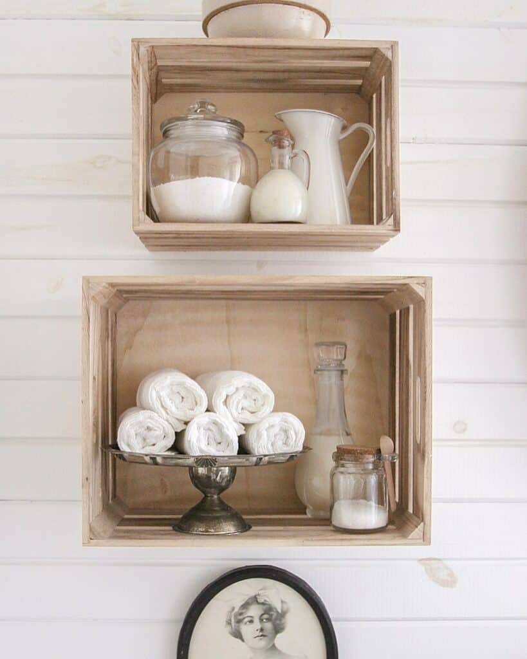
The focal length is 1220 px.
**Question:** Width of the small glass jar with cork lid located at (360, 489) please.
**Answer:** roughly 0.07 meters

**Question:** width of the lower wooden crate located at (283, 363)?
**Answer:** roughly 0.47 meters

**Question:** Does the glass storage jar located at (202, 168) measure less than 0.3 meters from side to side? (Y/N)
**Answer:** Y

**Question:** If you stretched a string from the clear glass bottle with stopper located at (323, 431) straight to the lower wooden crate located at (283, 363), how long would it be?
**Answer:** roughly 0.13 meters

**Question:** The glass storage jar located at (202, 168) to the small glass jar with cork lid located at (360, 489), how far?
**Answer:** roughly 0.44 meters

